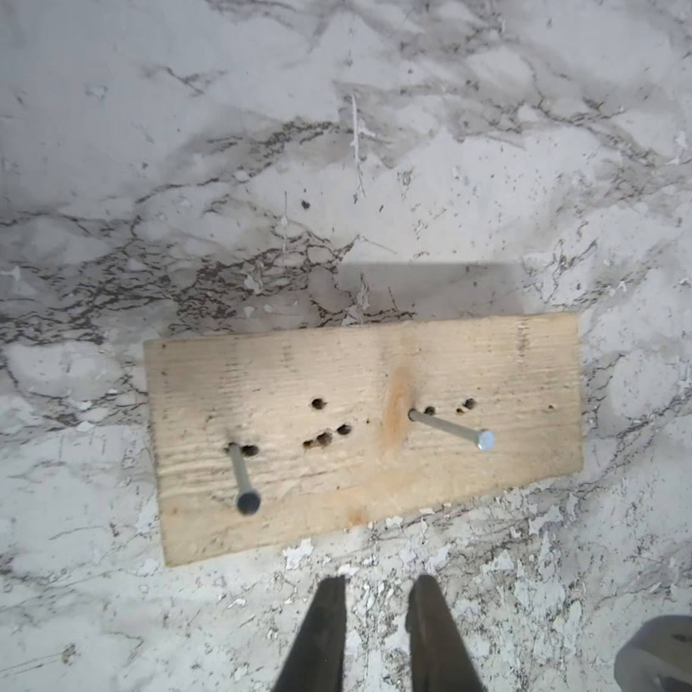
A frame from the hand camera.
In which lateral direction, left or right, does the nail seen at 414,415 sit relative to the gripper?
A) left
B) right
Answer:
B
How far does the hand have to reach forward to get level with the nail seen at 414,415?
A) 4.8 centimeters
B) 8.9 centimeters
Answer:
B
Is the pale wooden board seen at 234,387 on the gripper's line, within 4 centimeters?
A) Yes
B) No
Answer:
B
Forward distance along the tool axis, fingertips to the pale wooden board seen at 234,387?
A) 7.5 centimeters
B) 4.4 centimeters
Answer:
A
